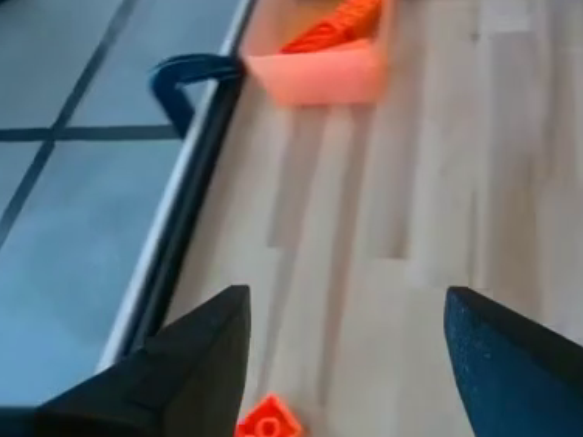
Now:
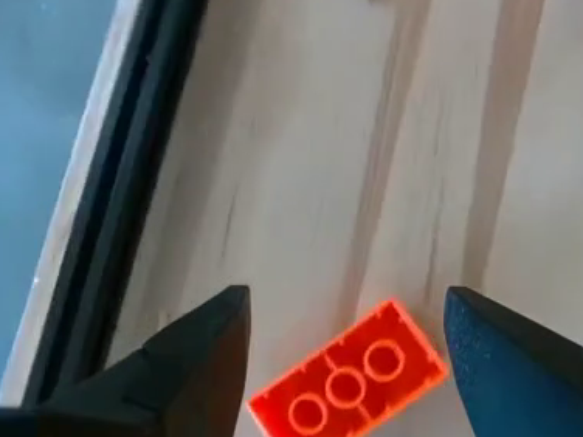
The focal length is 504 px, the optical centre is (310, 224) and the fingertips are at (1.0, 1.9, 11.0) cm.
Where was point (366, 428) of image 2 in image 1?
out of view
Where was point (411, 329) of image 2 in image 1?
[283, 412]
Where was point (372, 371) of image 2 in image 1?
[262, 434]
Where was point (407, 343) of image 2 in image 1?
[281, 418]
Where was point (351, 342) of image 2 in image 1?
[251, 419]
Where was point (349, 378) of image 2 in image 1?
out of view
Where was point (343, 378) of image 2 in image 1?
out of view
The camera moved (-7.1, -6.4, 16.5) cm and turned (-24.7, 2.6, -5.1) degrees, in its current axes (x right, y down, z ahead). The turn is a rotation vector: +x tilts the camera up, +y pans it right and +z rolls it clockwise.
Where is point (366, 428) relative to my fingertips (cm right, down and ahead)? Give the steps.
In image 1: out of view, so can't triangulate
Estimated depth ~ 16.6 cm
Right of the camera = (x - centre x) * depth / focal length = (366 - 310) * 16.6 / 504 = 1.8 cm
Down from the camera = (y - centre y) * depth / focal length = (428 - 224) * 16.6 / 504 = 6.7 cm
Offset = (right, down, depth) - fingertips = (1.8, 6.7, 16.6) - (1.0, 1.9, 11.0) = (0.8, 4.8, 5.6) cm
Between the fingers? no
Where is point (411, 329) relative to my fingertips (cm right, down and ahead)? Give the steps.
In image 1: (283, 412)
Lens distortion: small
With the camera's turn undone = (283, 412) rotated by (24.7, -2.6, 5.1) degrees = (256, 183)
Shift in x = 256 - 411 = -155 px
Pixels from centre = 256 - 310 = -54 px
Depth = (focal length * move right - pixels from centre * move ahead) / shift = (504 * (-7.1) - (-54) * 16.5) / (-155) = (-3578.4 - (-891)) / (-155) = -2687.4 / (-155) = 17.3 cm
Right of the camera = (x - centre x) * depth / focal length = (411 - 310) * 17.3 / 504 = 3.5 cm
Down from the camera = (y - centre y) * depth / focal length = (329 - 224) * 17.3 / 504 = 3.6 cm
Offset = (right, down, depth) - fingertips = (3.5, 3.6, 17.3) - (1.0, 1.9, 11.0) = (2.5, 1.7, 6.3) cm
Between the fingers? no
